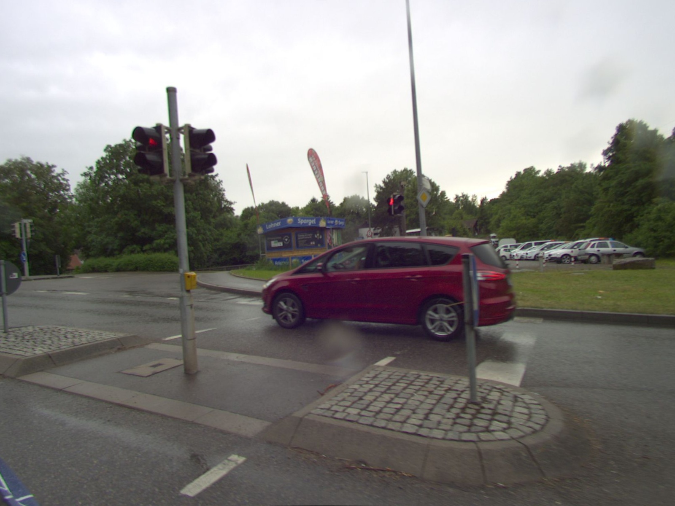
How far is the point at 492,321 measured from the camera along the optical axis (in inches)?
243

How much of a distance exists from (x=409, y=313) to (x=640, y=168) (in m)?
32.2

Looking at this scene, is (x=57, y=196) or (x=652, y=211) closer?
(x=652, y=211)

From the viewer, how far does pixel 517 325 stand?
5.99 m

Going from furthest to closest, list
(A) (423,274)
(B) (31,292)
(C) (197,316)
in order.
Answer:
(B) (31,292), (C) (197,316), (A) (423,274)

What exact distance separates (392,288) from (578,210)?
49.2 m

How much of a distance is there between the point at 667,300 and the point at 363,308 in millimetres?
6722

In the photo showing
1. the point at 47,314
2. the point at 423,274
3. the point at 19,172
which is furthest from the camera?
the point at 19,172

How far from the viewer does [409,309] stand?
22.0 feet

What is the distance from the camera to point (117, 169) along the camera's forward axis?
125 feet

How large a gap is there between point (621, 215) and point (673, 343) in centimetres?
3072

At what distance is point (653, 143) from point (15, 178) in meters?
63.6

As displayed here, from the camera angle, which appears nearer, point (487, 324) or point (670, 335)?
point (487, 324)

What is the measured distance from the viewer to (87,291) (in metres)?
17.3

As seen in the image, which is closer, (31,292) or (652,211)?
(31,292)

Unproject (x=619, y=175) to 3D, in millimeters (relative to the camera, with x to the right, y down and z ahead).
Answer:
(23623, -6342, 36142)

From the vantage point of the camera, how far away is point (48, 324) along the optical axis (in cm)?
863

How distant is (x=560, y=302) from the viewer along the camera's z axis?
594 cm

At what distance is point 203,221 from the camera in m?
44.8

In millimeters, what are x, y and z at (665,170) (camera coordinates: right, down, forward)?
(23162, -5670, 30497)

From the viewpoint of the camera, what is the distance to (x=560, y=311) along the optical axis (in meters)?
5.91

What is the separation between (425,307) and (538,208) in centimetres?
6827

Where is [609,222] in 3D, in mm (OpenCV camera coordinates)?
(20560, -2269, 32558)
